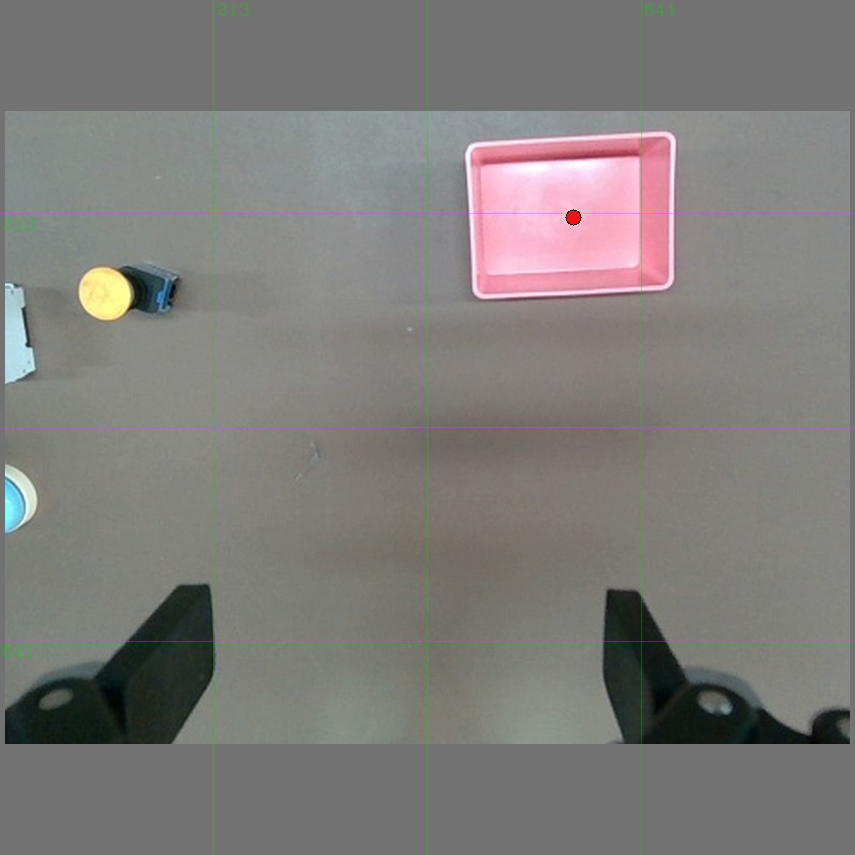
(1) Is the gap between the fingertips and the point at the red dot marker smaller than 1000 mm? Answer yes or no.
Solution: Yes.
